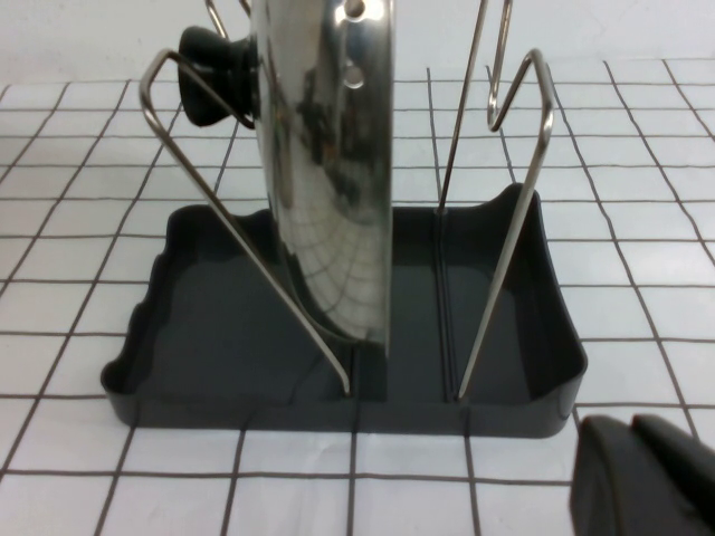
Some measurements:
> Estimate the camera's range to the dark grey rack at pixel (225, 374). No need to be exact.
Approx. 34 centimeters.
> Work out how far the point at (232, 248) is from the point at (416, 190). No need to be exact.
Approx. 13 centimeters.
> What's the z-distance of the point at (84, 498) from the camera? No need to be exact.
Approx. 29 centimeters.
> How much distance separates the camera from the point at (685, 484)? No need to be exact.
Approx. 9 centimeters.
> What's the straight distance from the point at (145, 494) over to the dark grey rack at pixel (225, 374)? No need to be exact.
Approx. 7 centimeters.
> For this image, is the camera closer to the point at (416, 190) or not, when compared with the point at (620, 361)? (yes/no)
No.
